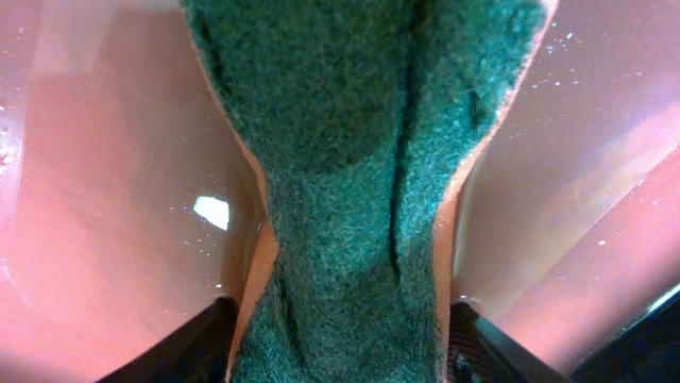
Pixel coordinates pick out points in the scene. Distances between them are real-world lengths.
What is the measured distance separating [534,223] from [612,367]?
5.0 cm

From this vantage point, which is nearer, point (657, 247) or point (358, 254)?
point (358, 254)

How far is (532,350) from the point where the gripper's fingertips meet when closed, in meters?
0.06

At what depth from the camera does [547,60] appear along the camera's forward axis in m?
0.07

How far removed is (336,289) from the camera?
0.06 m

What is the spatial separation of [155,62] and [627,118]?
0.313 ft

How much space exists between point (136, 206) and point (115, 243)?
0.52 inches

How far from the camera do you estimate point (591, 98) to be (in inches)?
2.69

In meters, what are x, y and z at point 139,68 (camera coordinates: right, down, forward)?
(-0.040, -0.024, 0.068)

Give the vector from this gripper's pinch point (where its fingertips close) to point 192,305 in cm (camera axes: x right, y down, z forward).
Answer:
(-4.0, -0.2, 0.0)

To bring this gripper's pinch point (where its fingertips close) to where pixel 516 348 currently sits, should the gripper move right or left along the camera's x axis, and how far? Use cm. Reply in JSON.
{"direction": "right", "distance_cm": 3.5}

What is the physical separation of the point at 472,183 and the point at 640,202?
39mm

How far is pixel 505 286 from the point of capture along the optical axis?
3.54 inches

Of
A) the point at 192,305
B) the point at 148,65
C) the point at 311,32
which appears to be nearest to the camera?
the point at 311,32

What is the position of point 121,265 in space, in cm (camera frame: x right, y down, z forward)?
(-5.7, 1.9, 8.9)

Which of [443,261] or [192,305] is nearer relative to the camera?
[443,261]

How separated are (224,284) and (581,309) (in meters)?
0.10

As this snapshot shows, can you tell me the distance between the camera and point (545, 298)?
0.299 feet

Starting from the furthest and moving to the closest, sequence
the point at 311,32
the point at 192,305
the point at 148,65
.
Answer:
1. the point at 192,305
2. the point at 148,65
3. the point at 311,32

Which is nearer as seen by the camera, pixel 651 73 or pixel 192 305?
pixel 651 73

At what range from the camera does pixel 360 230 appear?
60 millimetres

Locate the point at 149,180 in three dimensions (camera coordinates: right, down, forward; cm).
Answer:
(-4.4, -0.3, 7.8)

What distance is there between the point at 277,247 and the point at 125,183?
0.04m

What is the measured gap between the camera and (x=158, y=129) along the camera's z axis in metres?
0.07

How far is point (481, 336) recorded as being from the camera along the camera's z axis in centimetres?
7.1

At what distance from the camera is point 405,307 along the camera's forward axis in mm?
67
